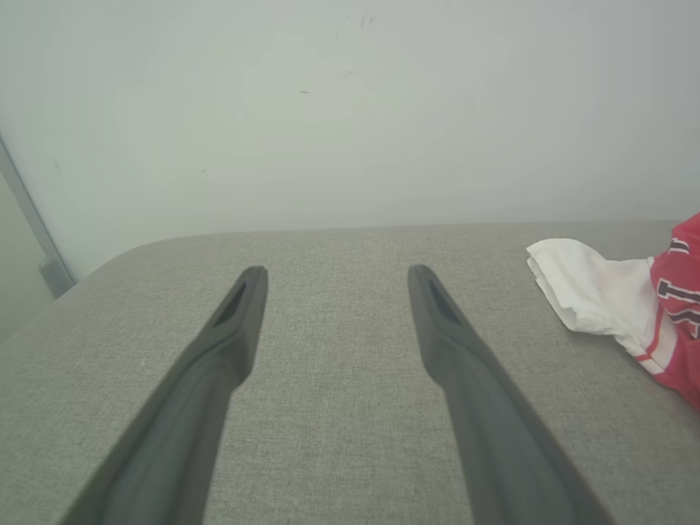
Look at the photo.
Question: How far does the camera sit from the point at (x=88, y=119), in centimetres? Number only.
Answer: 63

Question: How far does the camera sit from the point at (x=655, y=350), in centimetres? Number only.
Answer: 23

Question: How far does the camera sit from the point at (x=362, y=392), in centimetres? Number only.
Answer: 24

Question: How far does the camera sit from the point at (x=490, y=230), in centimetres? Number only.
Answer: 43

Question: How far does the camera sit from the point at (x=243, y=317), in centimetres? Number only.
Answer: 8

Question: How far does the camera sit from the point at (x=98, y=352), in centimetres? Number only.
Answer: 31

